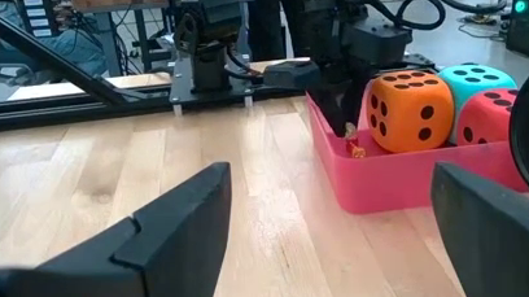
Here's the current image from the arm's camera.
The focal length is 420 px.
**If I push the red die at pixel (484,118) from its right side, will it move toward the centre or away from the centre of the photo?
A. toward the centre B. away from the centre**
A

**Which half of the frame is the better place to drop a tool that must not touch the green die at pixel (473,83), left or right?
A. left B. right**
A

